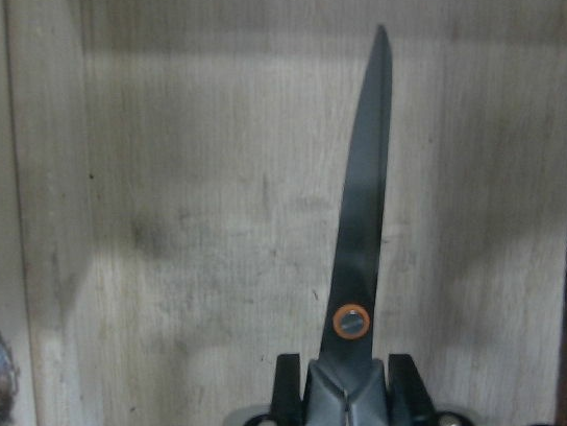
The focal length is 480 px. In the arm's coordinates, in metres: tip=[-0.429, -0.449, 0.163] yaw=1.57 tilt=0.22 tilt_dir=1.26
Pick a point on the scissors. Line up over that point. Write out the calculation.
Scissors: at (364, 230)
Where the gripper would land: (343, 384)
Error right in the image ≈ 0.002 m
Error up in the image ≈ 0.055 m
Image right, in the arm's axes = (cos(yaw), sin(yaw)) = (cos(1.57), sin(1.57)) = (0.001, 1.000)
Image up, in the arm's axes = (-sin(yaw), cos(yaw)) = (-1.000, 0.001)
Move = error right · image right + error up · image up = 0.002 · (0.001, 1.000) + 0.055 · (-1.000, 0.001) = (-0.055, 0.002) m
Goal = tip + move = (-0.429, -0.449) + (-0.055, 0.002) = (-0.484, -0.447) m
Length of the move = √((-0.055)² + 0.002²) = 0.055 m
Lined up already (within 0.02 m)? 0.055 ≥ 0.02, so no
